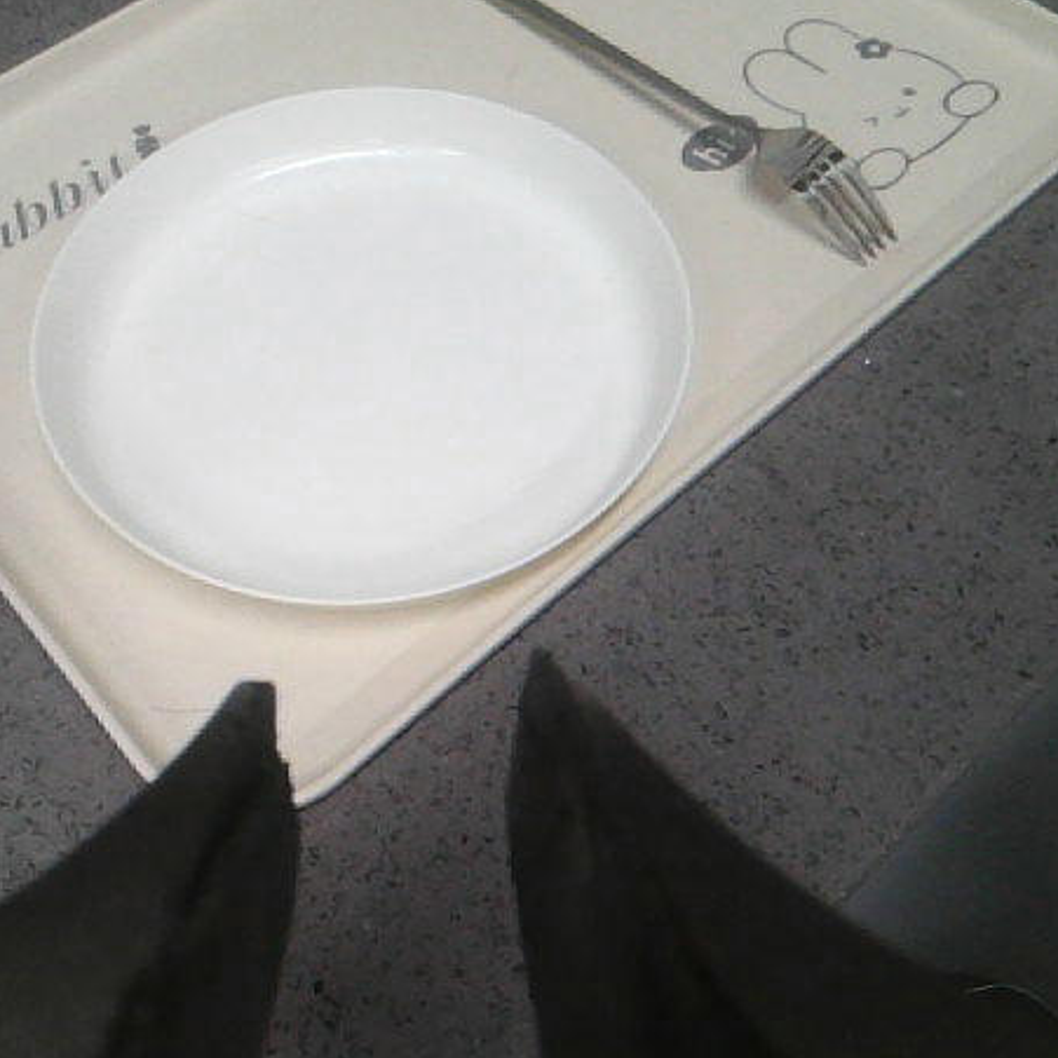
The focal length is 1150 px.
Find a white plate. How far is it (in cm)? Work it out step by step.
Position in the image: (360, 350)
Edges: (34, 347), (688, 347)
Span in the image = 688 - 34 = 654 px
Physical span ≈ 18.2 cm
Depth = focal length * physical span / span in the image = 1150 * 18.2 / 654 = 32.0 cm
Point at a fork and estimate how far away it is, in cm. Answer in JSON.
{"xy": [798, 163], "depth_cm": 34.9}
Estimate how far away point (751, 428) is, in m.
0.321
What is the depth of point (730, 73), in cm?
39.5
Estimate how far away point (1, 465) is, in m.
0.326
